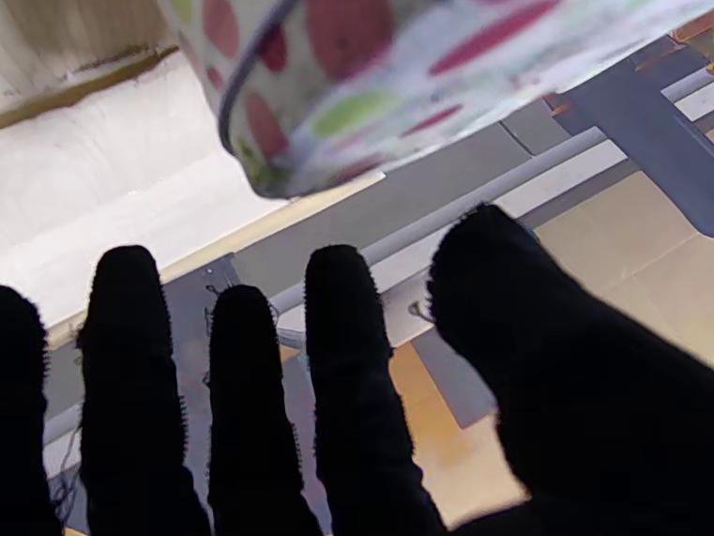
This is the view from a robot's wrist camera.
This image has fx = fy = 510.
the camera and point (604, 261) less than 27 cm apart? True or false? false
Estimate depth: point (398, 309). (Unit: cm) 47.6 cm
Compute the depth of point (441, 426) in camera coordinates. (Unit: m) 0.462 m
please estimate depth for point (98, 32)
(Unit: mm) 129 mm
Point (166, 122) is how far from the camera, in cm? 20.0 cm
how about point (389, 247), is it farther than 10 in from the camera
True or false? true
